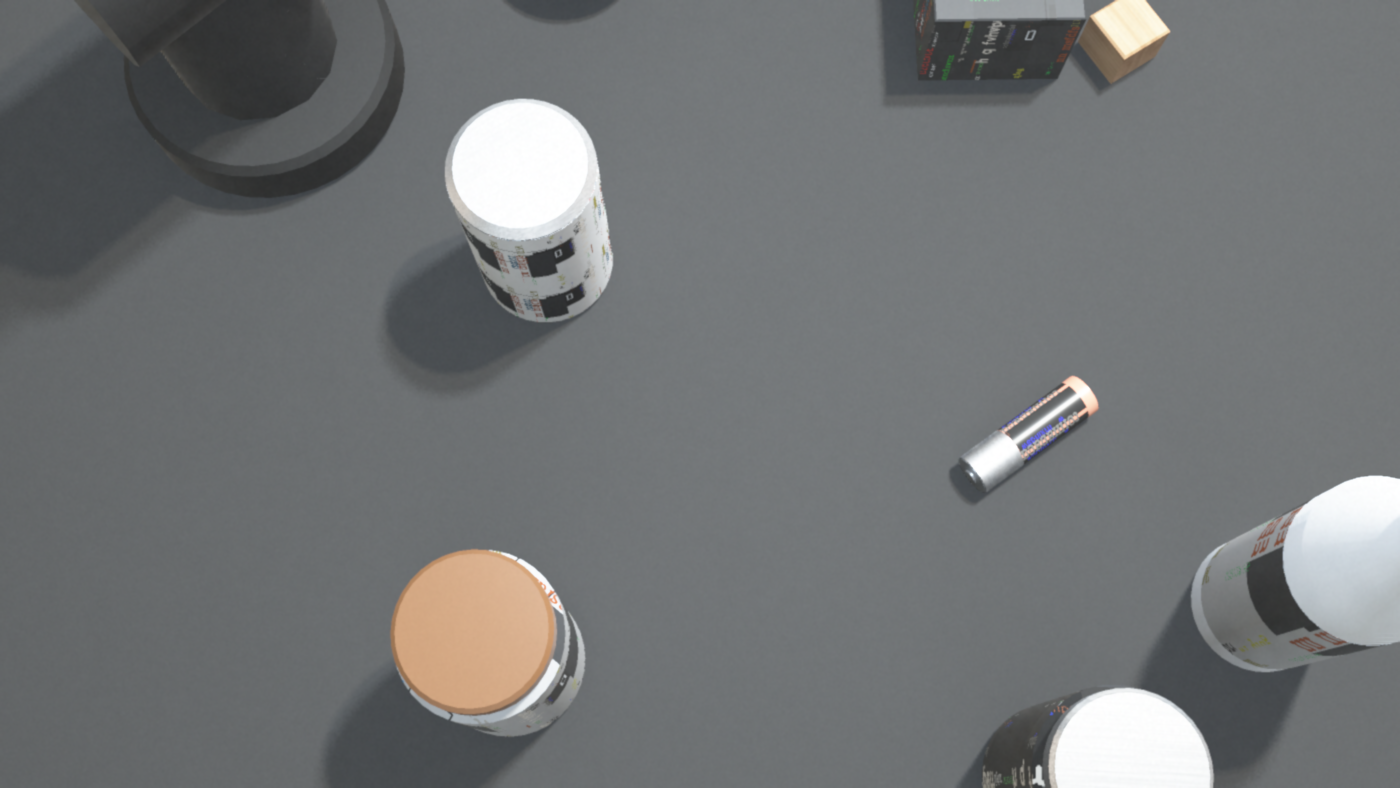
Can you tell how far the can near column 532, row 208 is from the camera in centimetres?
Answer:
Approximately 64.8 centimetres.
dist the cube near column 1123, row 37 to the can near column 532, row 208 in centimetres?
Answer:
The distance is about 32.8 centimetres.
How much greater is the camera distance to the battery near column 1028, row 434 than to the jar near column 487, row 643 in centimetres?
Answer:
by 13.5 centimetres
Depth check: is point column 475, row 586 in front of the cube near column 1123, row 37 from the camera's point of view?
Answer:
Yes.
What's the depth of point column 777, row 149 in this frame in centimetres?
Answer:
About 78.7 centimetres.
